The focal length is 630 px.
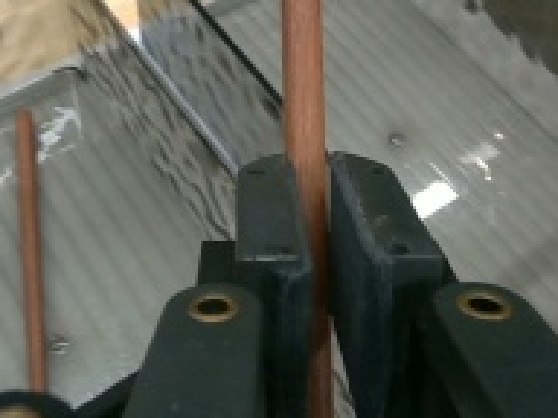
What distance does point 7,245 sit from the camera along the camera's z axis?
0.268 m

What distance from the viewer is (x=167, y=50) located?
304mm

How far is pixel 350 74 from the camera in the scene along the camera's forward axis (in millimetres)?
334

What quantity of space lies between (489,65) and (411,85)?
46 mm

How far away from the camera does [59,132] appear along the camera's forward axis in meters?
0.298

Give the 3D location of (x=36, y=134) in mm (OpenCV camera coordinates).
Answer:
(-116, -35, 295)

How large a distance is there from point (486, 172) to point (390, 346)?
0.838 feet

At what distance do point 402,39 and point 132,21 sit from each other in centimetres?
14.9

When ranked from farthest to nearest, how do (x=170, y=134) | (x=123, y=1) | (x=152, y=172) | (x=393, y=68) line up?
(x=393, y=68) → (x=123, y=1) → (x=152, y=172) → (x=170, y=134)

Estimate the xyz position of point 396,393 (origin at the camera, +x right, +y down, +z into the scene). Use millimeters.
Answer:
(14, 22, 78)

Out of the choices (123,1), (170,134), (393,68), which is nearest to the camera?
(170,134)

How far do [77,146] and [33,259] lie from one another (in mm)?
62

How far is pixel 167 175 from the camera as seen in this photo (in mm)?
281

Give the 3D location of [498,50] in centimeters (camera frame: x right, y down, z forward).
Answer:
(11.6, -8.4, 33.2)

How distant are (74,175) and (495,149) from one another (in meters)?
0.207

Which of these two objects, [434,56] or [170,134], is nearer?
[170,134]

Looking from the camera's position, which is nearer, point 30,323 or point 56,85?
point 30,323

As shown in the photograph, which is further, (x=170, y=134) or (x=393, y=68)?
(x=393, y=68)

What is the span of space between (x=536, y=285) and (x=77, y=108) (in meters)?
0.230

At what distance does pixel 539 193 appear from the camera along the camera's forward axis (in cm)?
31.1

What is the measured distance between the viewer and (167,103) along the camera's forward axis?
0.752ft

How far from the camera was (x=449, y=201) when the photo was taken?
0.993 ft

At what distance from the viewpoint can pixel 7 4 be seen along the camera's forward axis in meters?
0.263
